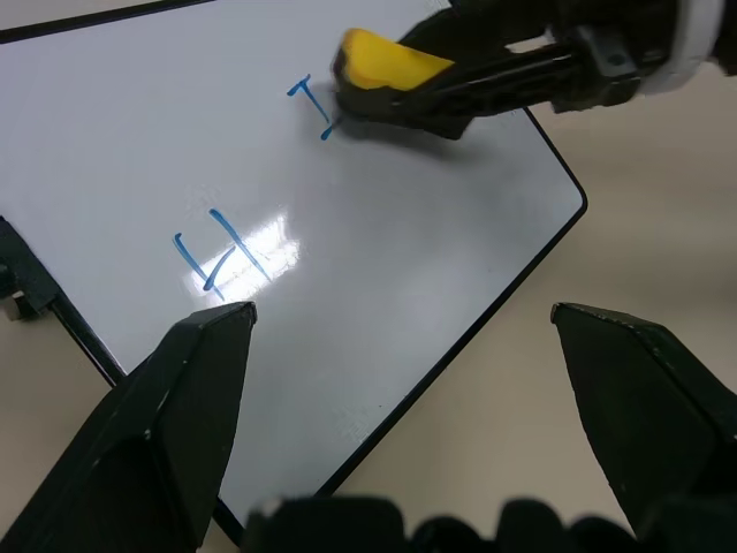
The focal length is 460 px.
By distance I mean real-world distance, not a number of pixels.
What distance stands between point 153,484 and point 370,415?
127 mm

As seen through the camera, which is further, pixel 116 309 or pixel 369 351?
pixel 369 351

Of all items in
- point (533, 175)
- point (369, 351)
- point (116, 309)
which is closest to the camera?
point (116, 309)

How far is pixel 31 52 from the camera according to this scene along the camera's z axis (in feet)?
0.521

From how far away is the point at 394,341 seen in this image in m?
0.197

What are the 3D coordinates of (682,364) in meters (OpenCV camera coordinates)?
(0.048, 0.013, 0.069)

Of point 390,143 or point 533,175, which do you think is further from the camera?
point 533,175

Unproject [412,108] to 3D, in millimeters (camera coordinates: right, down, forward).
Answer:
(19, -71, 189)

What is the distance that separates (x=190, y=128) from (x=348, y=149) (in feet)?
0.229

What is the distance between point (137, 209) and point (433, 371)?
0.136m

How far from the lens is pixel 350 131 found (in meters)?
0.216

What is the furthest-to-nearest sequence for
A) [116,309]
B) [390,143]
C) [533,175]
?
[533,175] > [390,143] > [116,309]

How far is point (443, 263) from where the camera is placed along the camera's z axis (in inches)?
8.73

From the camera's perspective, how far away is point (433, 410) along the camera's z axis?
0.196 m

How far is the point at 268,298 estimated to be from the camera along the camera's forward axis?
176mm

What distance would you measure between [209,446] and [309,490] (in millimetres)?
102

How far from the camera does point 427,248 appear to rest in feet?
0.720

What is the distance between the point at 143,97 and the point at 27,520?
16.3cm

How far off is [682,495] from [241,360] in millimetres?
80

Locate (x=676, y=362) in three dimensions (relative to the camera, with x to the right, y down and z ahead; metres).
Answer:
(0.048, 0.013, 0.070)

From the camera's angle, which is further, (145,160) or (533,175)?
(533,175)

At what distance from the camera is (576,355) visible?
9.6cm

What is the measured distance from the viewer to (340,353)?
18.4cm
